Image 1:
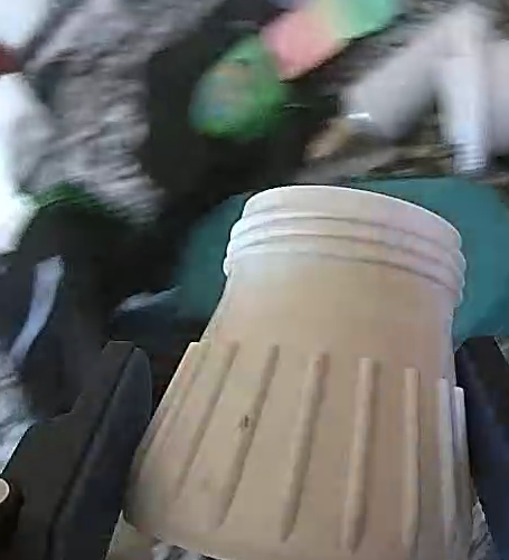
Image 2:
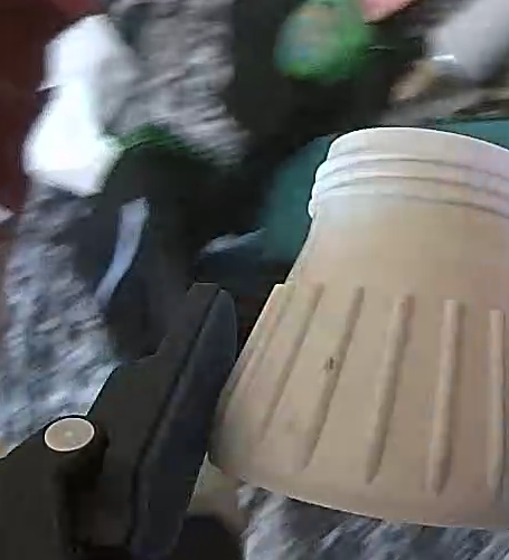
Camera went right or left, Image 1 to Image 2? Left.
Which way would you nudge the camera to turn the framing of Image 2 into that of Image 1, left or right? Right.
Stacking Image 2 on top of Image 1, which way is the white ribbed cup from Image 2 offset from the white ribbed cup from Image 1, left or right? Right.
